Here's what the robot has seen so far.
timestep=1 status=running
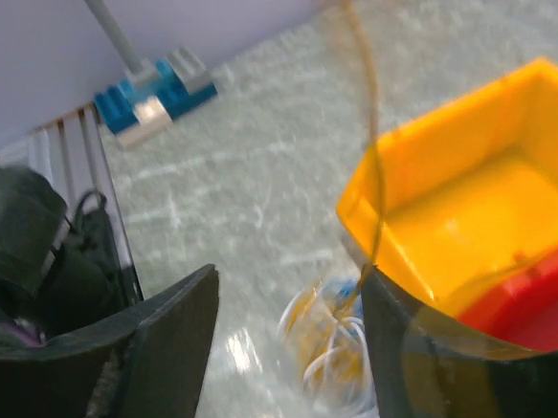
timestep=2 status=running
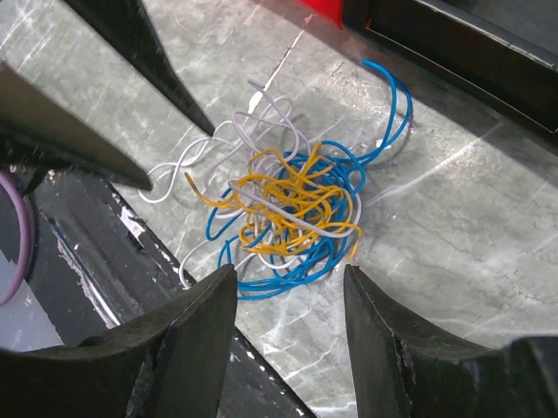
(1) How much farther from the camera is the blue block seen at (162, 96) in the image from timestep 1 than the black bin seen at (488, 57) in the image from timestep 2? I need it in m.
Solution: 0.300 meters
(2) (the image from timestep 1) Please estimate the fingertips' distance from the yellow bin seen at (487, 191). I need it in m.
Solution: 0.225 meters
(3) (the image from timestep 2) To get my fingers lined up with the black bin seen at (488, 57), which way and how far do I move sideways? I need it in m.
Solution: 0.073 meters to the right
